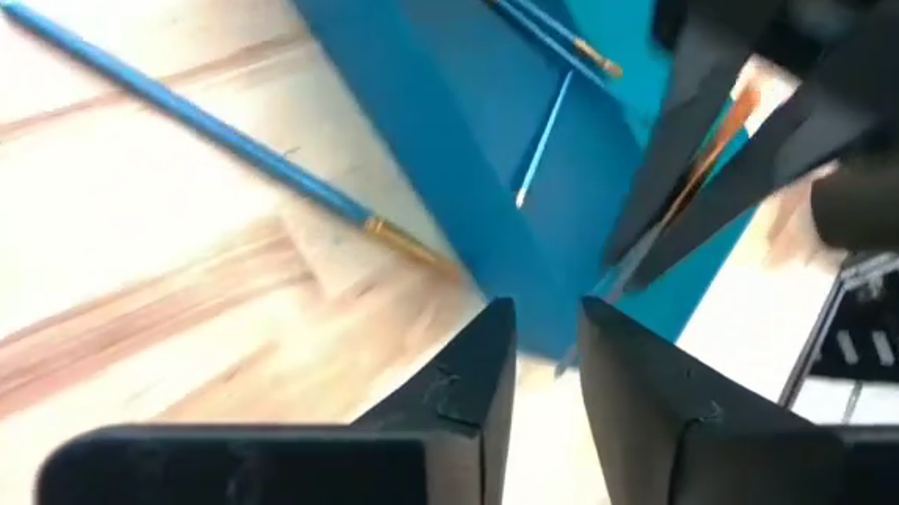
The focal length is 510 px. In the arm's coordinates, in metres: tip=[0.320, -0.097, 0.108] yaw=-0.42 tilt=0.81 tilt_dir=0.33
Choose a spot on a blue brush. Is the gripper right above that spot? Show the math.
Blue brush: pixel (201, 121)
Spot straight below the gripper: (338, 315)
Error right in the picture ≈ -0.055 m
Error up in the picture ≈ 0.070 m
Picture right, in the arm's axes = (cos(yaw), sin(yaw)) = (cos(-0.42), sin(-0.42)) = (0.913, -0.408)
Picture up, in the arm's axes = (-sin(yaw), cos(yaw)) = (0.408, 0.913)
Move = error right × picture right + error up × picture up = -0.055 × (0.913, -0.408) + 0.070 × (0.408, 0.913) = (-0.022, 0.086) m
Goal = tip + move = (0.320, -0.097) + (-0.022, 0.086) = (0.298, -0.011) m
Length of the move = √((-0.022)² + 0.086²) = 0.089 m
Lined up (within 0.02 m)? 0.089 ≥ 0.02, so no
